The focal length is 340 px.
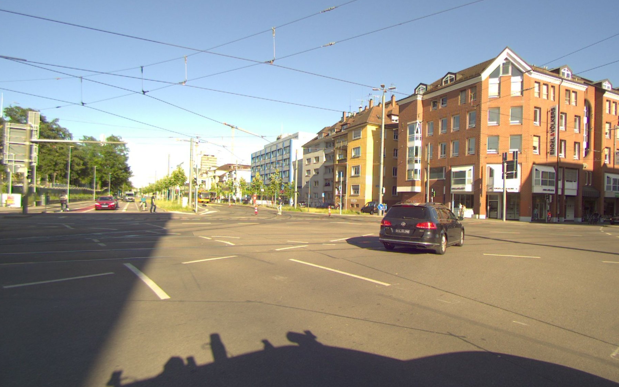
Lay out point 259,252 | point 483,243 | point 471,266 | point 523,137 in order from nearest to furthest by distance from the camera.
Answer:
point 471,266 → point 259,252 → point 483,243 → point 523,137

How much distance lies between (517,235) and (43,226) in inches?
803

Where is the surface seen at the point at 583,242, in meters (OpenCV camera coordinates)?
(11.57, 1.99, 14.09)

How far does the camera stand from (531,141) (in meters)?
40.1

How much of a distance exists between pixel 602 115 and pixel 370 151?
32.4 meters

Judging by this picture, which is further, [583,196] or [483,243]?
[583,196]

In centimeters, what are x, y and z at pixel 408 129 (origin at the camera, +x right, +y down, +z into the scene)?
(1589, -983, 5408)

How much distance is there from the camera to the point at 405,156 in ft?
167

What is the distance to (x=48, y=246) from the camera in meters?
8.56

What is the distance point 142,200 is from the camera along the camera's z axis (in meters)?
33.6

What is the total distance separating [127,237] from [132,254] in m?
3.39

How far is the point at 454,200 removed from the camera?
50.3 meters

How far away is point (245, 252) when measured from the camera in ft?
28.5

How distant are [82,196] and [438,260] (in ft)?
300

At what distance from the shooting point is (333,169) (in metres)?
72.9

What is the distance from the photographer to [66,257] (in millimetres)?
7321

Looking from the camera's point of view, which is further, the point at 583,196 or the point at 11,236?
the point at 583,196

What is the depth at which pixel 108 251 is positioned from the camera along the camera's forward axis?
8.17 meters

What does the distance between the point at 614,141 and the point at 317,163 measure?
52.1 m

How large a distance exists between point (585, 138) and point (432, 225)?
5187 centimetres

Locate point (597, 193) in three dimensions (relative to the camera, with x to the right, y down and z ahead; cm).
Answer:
(3891, 6, 4515)

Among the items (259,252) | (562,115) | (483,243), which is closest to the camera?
(259,252)
